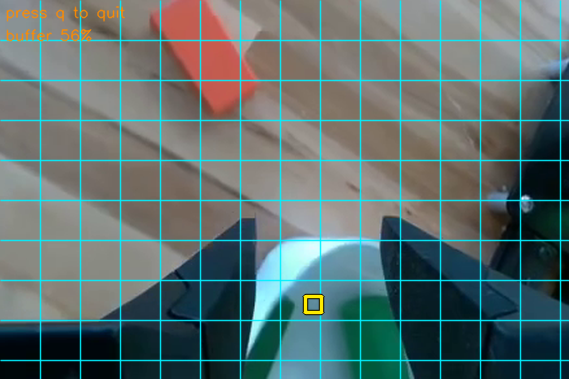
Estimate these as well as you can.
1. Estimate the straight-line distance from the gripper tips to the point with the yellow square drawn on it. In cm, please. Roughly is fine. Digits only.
15
